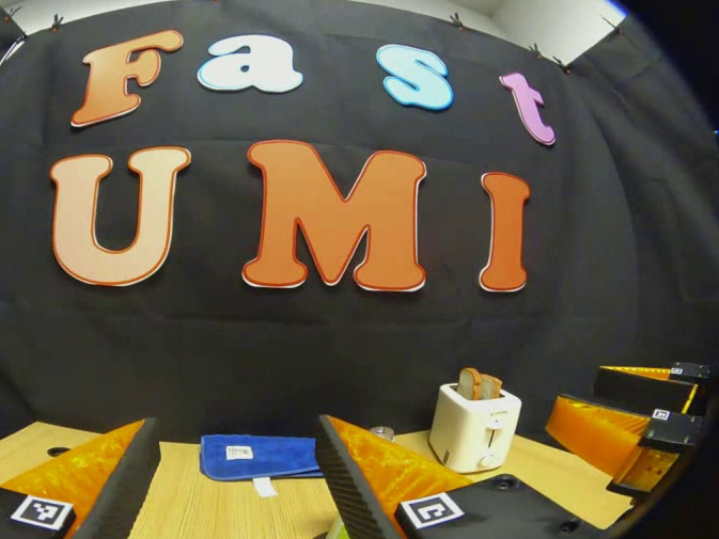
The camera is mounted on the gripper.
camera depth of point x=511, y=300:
71.0 centimeters
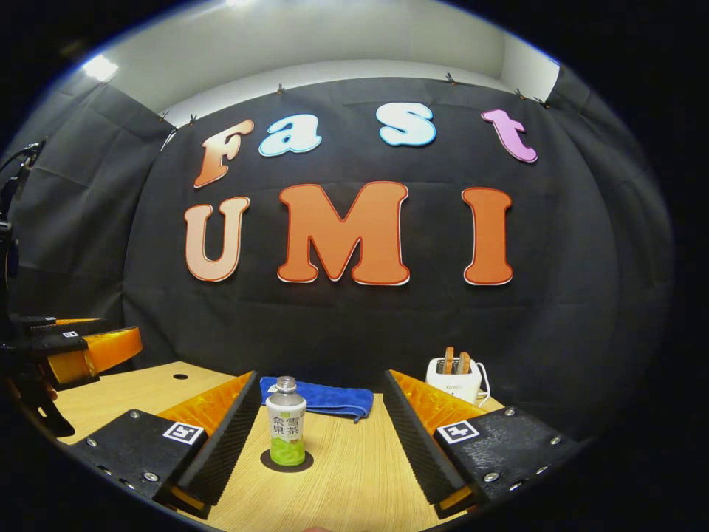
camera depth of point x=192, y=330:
63.3 centimeters
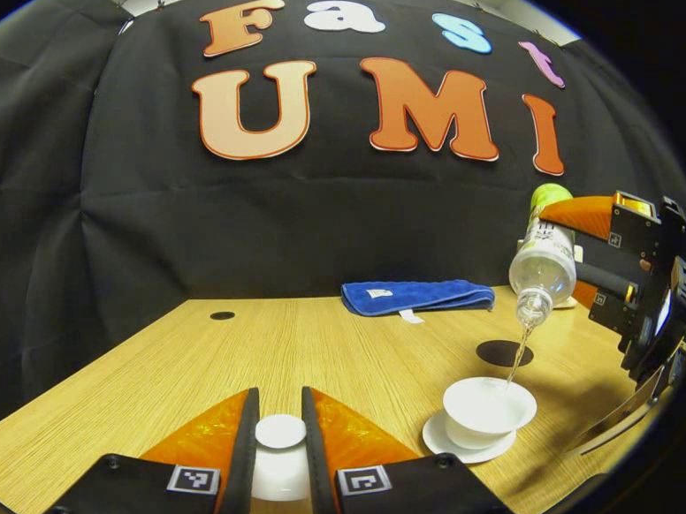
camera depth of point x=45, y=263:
35.2 centimeters
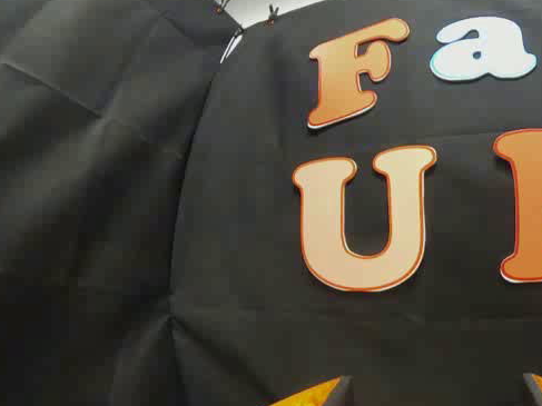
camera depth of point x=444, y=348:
55.4 centimeters
